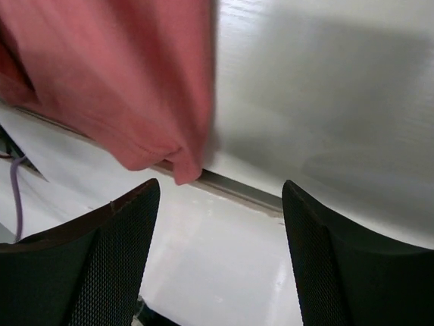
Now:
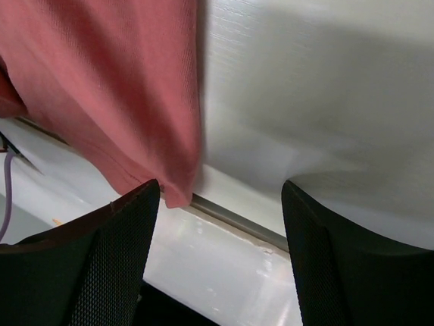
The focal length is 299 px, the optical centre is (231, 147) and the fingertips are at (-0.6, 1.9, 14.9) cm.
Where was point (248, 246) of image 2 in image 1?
[263, 219]
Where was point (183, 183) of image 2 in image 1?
[194, 145]
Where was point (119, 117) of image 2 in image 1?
[131, 60]
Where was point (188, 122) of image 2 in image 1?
[200, 76]
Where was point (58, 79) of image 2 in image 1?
[70, 42]
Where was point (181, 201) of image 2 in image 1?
[192, 172]
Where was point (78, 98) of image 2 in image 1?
[89, 59]
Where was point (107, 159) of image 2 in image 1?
[116, 135]
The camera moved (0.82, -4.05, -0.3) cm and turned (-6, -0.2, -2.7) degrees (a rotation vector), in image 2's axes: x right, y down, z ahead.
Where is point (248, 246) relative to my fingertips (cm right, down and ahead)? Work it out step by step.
In image 1: (263, 219)
Lens distortion: small
Corrected for the turn = (263, 219) rotated by (6, 0.2, 2.7) degrees = (261, 188)
Disparity in y = 188 - 246 = -58 px
Pixels from centre = 188 - 147 = 41 px
Depth = (focal length · move down - pixels from centre · move ahead) / disparity = (299 · (-4.05) - 41 · (-0.3)) / (-58) = (-1210.95 - (-12.3)) / (-58) = -1198.65 / (-58) = 20.7 cm
Right of the camera = (x - centre x) · depth / focal length = (248 - 231) · 20.7 / 299 = 1.2 cm
Down from the camera = (y - centre y) · depth / focal length = (246 - 147) · 20.7 / 299 = 6.9 cm
From the fingertips = (right, down, depth) - fingertips = (1.2, 6.9, 20.7) - (-0.6, 1.9, 14.9) = (1.8, 5.0, 5.8) cm
Would the fingertips close on that exact spot? no
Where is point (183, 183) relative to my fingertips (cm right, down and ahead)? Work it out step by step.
In image 1: (194, 145)
Lens distortion: small
Corrected for the turn = (194, 145) rotated by (6, 0.2, 2.7) degrees = (196, 112)
Disparity in y = 112 - 183 = -71 px
Pixels from centre = 112 - 147 = -35 px
Depth = (focal length · move down - pixels from centre · move ahead) / disparity = (299 · (-4.05) - (-35) · (-0.3)) / (-71) = (-1210.95 - 10.5) / (-71) = -1221.45 / (-71) = 17.2 cm
Right of the camera = (x - centre x) · depth / focal length = (183 - 231) · 17.2 / 299 = -2.8 cm
Down from the camera = (y - centre y) · depth / focal length = (183 - 147) · 17.2 / 299 = 2.1 cm
From the fingertips = (right, down, depth) - fingertips = (-2.8, 2.1, 17.2) - (-0.6, 1.9, 14.9) = (-2.2, 0.2, 2.3) cm
Would the fingertips close on that exact spot? no
